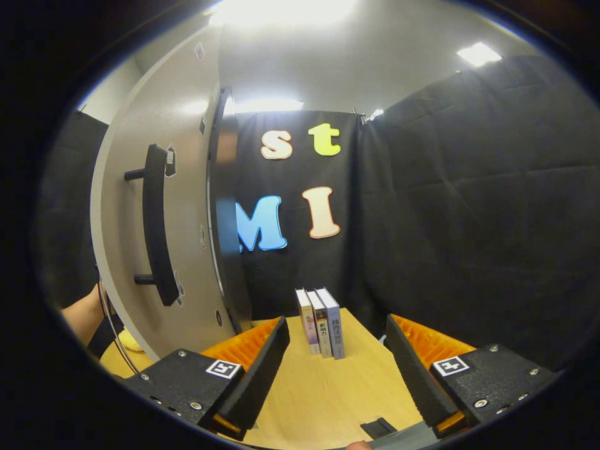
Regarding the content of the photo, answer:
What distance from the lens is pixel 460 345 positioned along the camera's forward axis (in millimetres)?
63

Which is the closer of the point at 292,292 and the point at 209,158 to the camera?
the point at 209,158

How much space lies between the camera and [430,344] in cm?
7.7

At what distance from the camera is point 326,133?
1066 millimetres

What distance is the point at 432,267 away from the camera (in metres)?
0.622

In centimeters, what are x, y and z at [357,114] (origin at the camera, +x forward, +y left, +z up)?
(110.8, -34.3, 84.9)

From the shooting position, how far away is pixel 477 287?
44.4 cm

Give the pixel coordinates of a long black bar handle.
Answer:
[154, 220]

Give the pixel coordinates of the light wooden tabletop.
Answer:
[322, 394]

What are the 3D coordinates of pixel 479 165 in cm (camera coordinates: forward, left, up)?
(44.7, -59.3, 24.2)

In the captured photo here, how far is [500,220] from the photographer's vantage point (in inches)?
15.23

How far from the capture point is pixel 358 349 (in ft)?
1.672

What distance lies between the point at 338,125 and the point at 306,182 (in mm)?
496

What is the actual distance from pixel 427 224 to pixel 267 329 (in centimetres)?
74.7

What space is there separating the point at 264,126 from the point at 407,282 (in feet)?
3.896

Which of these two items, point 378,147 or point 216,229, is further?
point 378,147

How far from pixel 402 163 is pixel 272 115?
821mm

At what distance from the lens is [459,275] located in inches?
20.30

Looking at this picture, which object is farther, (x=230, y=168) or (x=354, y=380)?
(x=230, y=168)
